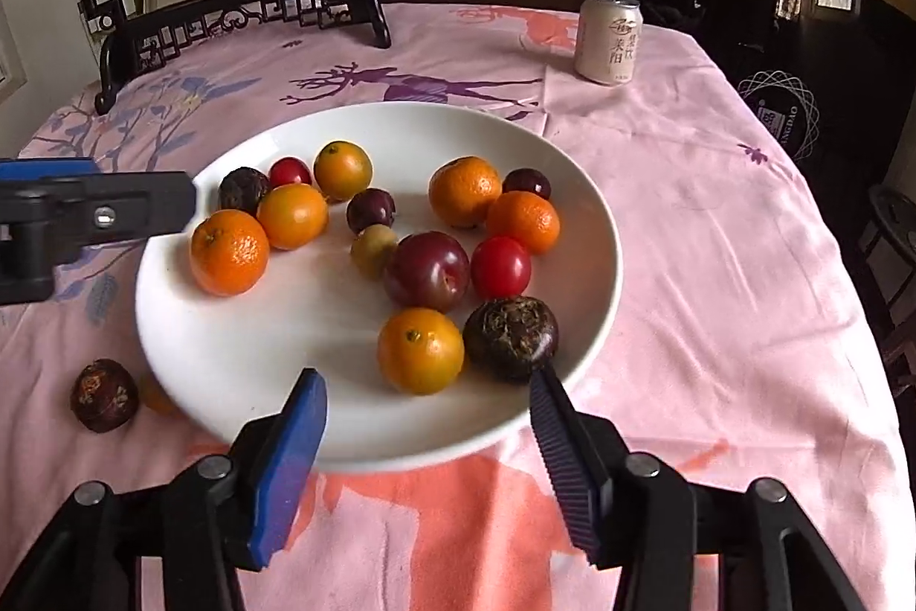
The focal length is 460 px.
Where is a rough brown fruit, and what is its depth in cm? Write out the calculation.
Location: (512, 338)
Edge pixels: (480, 368), (543, 303)
Size in pixels = sqrt((543 - 480)^2 + (368 - 303)^2) = 91 px
Real size ≈ 3.9 cm
Depth = focal length * real size / size in pixels = 460 * 3.9 / 91 = 19.7 cm
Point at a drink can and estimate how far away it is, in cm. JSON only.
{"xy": [609, 37], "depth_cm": 37.7}
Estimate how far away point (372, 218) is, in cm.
24.1
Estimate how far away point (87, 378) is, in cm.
18.0
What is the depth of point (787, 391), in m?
0.173
